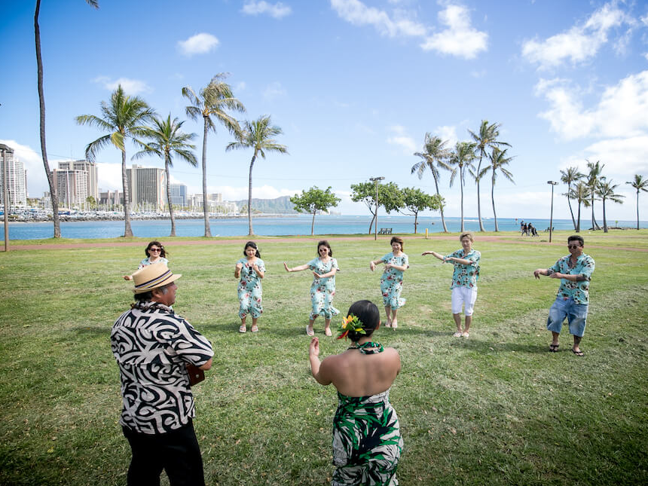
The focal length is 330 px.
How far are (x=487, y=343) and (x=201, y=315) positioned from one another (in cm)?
650

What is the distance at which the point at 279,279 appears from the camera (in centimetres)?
1291

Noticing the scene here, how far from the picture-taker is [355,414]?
2244 millimetres

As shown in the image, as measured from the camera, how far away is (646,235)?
1659 inches

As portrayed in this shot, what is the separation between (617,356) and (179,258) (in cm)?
1845

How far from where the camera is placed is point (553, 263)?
54.8 ft

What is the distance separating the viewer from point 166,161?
3595 centimetres

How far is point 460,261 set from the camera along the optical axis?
6129 mm

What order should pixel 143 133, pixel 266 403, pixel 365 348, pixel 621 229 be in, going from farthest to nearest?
pixel 621 229, pixel 143 133, pixel 266 403, pixel 365 348

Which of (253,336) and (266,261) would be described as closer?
(253,336)

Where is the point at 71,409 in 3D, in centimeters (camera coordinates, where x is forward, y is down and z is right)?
(438, 207, -312)

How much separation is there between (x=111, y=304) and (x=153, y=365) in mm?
8564

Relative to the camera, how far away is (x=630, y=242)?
30195 millimetres

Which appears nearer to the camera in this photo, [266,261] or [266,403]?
[266,403]

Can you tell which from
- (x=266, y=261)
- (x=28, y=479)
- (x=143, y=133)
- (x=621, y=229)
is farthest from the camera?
(x=621, y=229)

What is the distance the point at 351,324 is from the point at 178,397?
1268mm

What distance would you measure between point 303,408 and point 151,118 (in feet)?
122

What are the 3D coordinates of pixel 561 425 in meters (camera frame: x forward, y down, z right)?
(3.71, 2.17, 2.83)

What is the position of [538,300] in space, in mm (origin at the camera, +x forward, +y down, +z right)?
(9403, 1723, 6456)

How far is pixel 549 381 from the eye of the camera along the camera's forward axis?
4.71 meters

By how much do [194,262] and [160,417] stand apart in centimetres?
1589

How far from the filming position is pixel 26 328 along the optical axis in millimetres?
7451

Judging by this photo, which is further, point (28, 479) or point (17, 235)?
point (17, 235)
